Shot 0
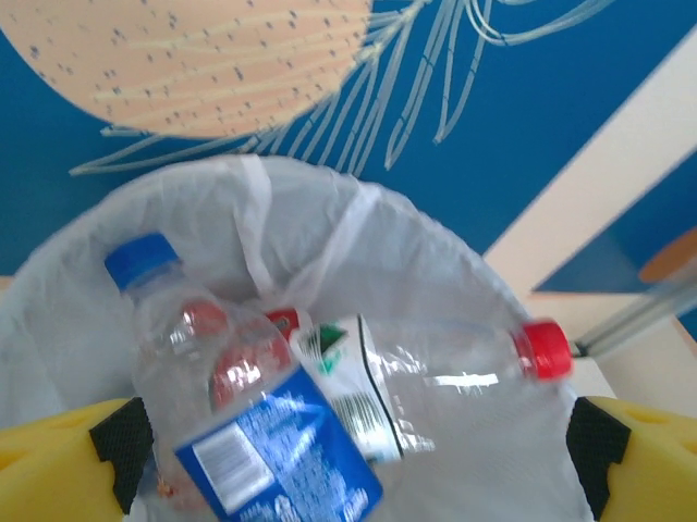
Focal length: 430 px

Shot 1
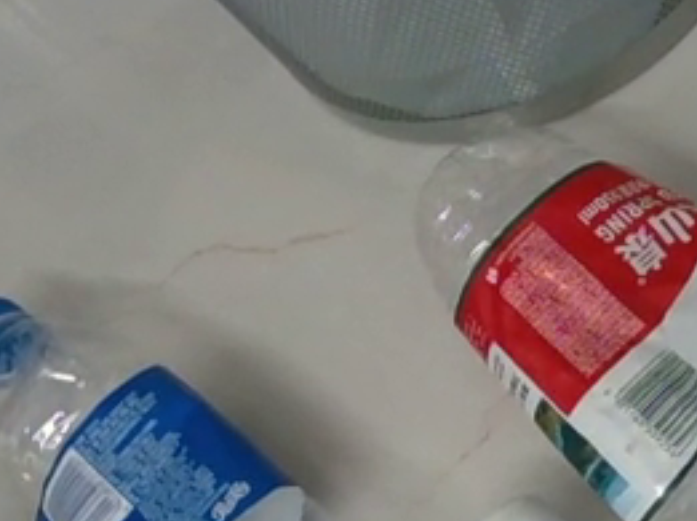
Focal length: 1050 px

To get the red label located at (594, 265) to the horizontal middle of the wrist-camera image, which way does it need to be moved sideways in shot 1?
left
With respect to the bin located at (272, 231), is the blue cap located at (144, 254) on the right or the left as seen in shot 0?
left
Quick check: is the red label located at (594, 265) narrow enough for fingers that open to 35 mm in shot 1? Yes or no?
No
